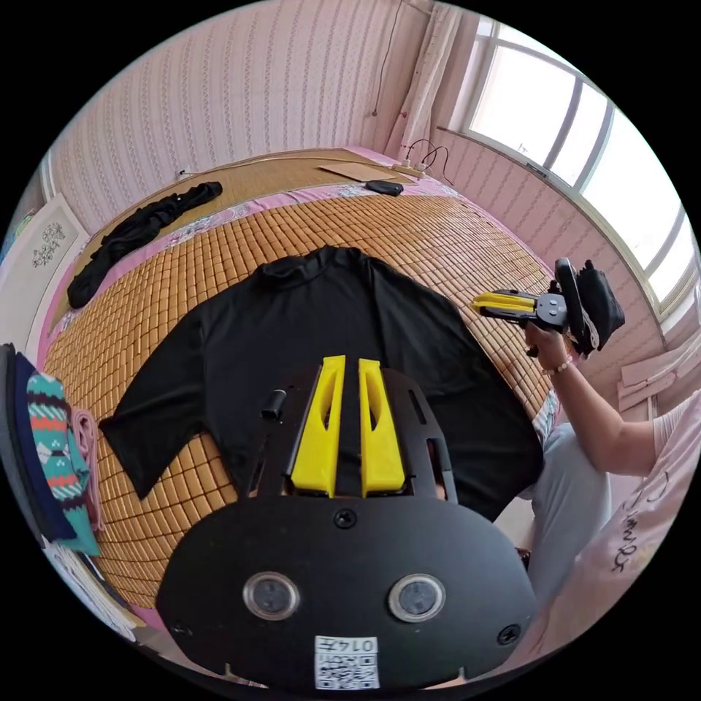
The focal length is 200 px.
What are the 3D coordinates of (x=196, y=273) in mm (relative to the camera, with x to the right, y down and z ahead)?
(-358, -191, 362)

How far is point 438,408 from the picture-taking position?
0.954 ft

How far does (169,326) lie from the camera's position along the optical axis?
29.3 centimetres

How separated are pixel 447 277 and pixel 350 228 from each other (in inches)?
10.92

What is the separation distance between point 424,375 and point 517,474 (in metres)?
0.248

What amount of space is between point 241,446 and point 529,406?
510 mm

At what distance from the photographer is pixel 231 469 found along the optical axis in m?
0.214

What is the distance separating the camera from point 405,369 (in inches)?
12.37

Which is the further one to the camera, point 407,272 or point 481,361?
point 407,272

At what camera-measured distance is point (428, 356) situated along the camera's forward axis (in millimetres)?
330

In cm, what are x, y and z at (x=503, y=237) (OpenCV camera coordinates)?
(65.3, -52.0, 65.6)

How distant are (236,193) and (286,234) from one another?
44.9 cm

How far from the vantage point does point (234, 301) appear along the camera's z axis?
1.071 feet

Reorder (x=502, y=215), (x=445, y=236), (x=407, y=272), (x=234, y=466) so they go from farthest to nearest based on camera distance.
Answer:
(x=502, y=215) > (x=445, y=236) > (x=407, y=272) > (x=234, y=466)

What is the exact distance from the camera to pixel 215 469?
214 millimetres

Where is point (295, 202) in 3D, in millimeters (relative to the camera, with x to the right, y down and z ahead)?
(-186, -498, 534)

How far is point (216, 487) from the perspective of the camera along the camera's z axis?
0.666 ft

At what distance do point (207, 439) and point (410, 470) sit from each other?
29.0 centimetres

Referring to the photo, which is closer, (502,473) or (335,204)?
(502,473)

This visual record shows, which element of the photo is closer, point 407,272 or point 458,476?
point 458,476

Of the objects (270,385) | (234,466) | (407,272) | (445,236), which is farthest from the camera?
(445,236)

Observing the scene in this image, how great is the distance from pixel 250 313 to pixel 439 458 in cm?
34.9

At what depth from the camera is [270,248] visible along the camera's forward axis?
0.411 meters
